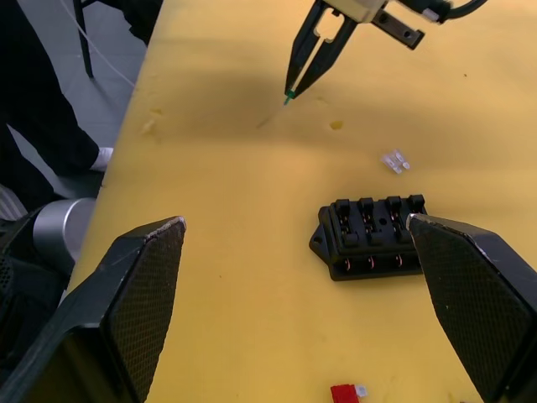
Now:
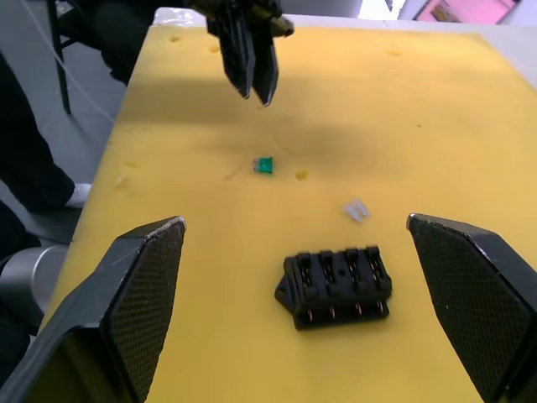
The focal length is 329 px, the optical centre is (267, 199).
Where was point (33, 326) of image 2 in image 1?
[67, 275]
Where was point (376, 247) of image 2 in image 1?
[421, 196]
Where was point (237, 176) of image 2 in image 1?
[269, 124]
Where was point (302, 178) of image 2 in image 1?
[337, 127]
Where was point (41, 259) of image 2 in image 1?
[71, 210]
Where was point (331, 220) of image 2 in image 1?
[369, 171]
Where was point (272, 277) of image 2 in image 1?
[306, 226]
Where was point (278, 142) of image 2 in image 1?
[312, 90]
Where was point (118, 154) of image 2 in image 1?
[145, 102]
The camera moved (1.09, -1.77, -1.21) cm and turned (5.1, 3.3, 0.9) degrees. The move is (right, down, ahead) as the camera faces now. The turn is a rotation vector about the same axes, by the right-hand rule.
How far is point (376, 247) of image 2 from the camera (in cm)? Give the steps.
Match in image 1: (421, 196)
Lens distortion: small
With the camera's turn undone = (421, 196) rotated by (-5.1, -3.3, -0.9) degrees = (399, 223)
Parallax in y = 223 - 247 = -24 px
Pixels from centre = 223 - 199 = 24 px
Depth = (focal length * move down - pixels from centre * move ahead) / parallax = (329 * (-1.77) - 24 * (-1.21)) / (-24) = (-582.33 - (-29.04)) / (-24) = -553.29 / (-24) = 23.1 cm
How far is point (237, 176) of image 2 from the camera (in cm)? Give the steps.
Match in image 1: (269, 124)
Lens distortion: small
With the camera's turn undone = (269, 124) rotated by (-5.1, -3.3, -0.9) degrees = (249, 154)
Parallax in y = 154 - 176 = -22 px
Pixels from centre = 154 - 199 = -45 px
Depth = (focal length * move down - pixels from centre * move ahead) / parallax = (329 * (-1.77) - (-45) * (-1.21)) / (-22) = (-582.33 - 54.45) / (-22) = -636.78 / (-22) = 28.9 cm
